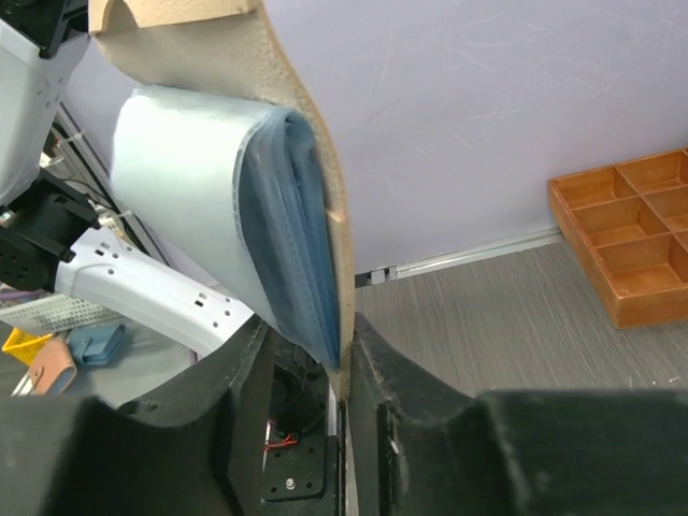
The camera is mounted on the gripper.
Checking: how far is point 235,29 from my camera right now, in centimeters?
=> I'd say 9.8 centimeters.
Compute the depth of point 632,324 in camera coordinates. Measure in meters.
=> Roughly 0.518 meters from the viewpoint.
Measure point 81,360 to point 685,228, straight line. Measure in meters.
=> About 0.896 meters.
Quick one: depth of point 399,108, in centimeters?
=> Estimated at 64.6 centimeters.
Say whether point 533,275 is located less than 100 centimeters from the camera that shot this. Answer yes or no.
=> Yes
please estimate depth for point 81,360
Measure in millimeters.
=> Maybe 744 millimeters.
